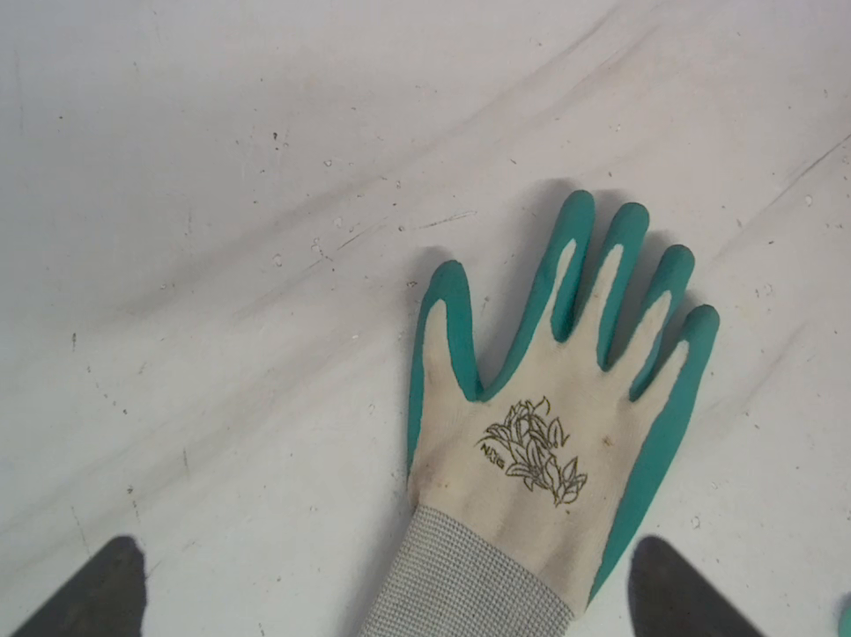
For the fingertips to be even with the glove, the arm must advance 12.4 centimetres.
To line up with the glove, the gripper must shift right.
